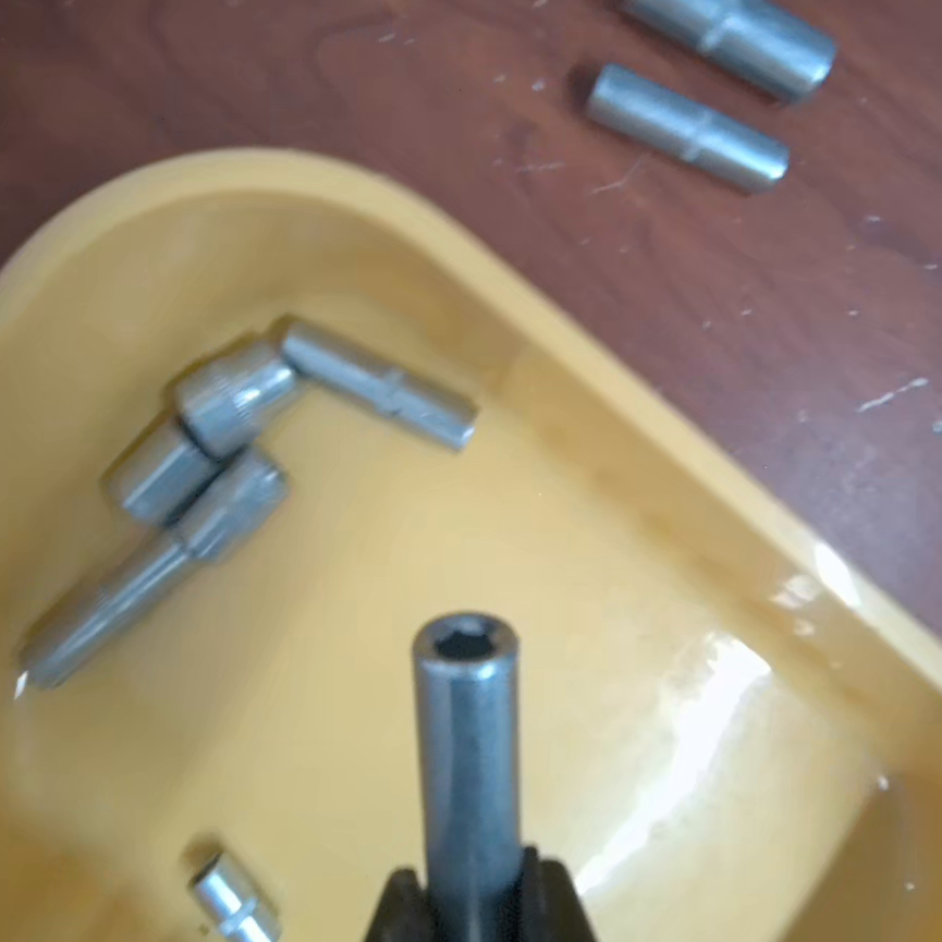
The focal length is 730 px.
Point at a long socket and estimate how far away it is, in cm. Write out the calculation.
Position in the image: (464, 653)
Opposite edges: (424, 818), (518, 816)
Size in pixels = √((518 − 424)² + (818 − 816)²) = 94 px
Physical size ≈ 1.1 cm
Distance from the camera = focal length × physical size / size in pixels = 730 × 1.1 / 94 = 8.5 cm
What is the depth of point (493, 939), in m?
0.09
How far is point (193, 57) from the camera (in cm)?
17.4
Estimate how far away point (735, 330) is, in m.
0.18
